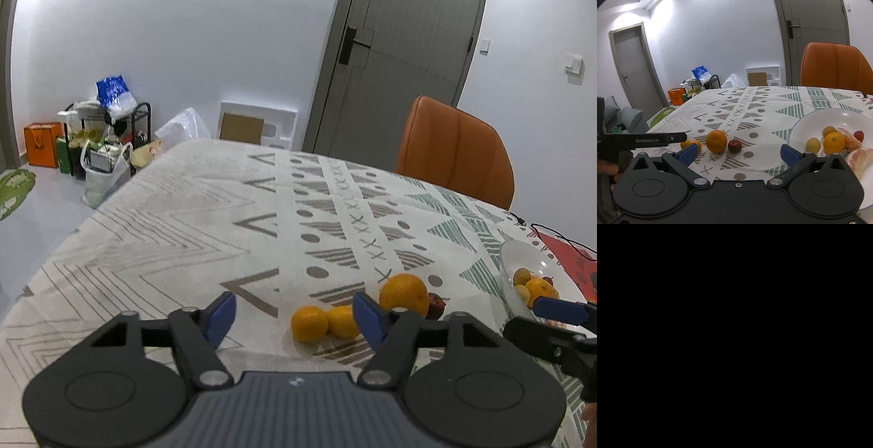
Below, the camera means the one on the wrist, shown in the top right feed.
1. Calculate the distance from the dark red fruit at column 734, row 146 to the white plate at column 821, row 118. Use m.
0.17
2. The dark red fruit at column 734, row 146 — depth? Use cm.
22
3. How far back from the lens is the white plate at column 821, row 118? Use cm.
21
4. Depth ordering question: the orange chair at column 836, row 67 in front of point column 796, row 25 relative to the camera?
yep
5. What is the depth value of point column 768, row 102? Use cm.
35
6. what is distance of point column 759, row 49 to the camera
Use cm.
147
